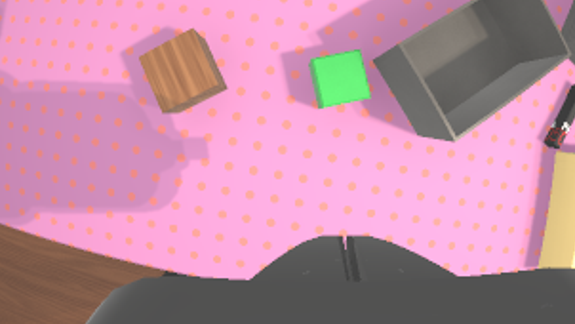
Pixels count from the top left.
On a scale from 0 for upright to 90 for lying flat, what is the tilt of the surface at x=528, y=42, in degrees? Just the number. 0
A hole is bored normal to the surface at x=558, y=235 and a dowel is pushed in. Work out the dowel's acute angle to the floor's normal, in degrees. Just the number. 90
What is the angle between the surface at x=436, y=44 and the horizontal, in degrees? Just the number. 0
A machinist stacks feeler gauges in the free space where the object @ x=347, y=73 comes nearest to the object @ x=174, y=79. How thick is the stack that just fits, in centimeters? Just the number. 5
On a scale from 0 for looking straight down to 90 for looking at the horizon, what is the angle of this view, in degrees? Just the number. 7
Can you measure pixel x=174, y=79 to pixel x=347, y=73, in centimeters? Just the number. 9
